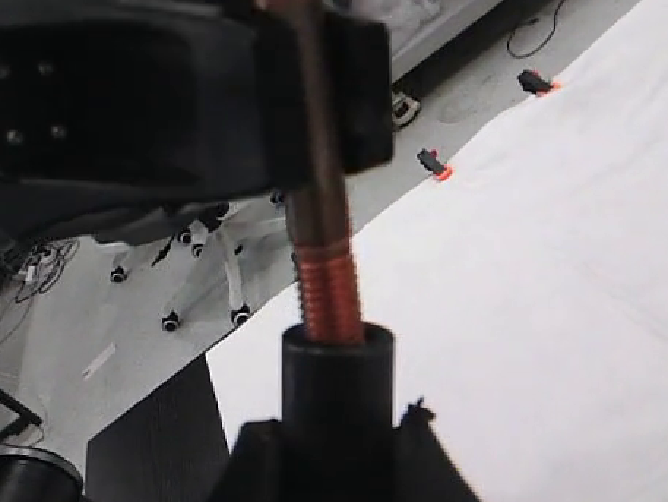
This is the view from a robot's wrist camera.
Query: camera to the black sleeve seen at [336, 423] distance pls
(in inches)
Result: Its depth is about 4.1 in.
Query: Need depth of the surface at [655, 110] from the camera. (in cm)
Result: I'd say 59.6 cm.
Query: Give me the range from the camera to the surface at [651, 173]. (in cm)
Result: Around 55.1 cm.
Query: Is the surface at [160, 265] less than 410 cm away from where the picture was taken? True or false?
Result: true
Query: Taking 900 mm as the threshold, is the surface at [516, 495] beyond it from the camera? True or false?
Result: false
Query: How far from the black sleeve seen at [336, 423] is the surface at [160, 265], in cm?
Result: ~293.7 cm
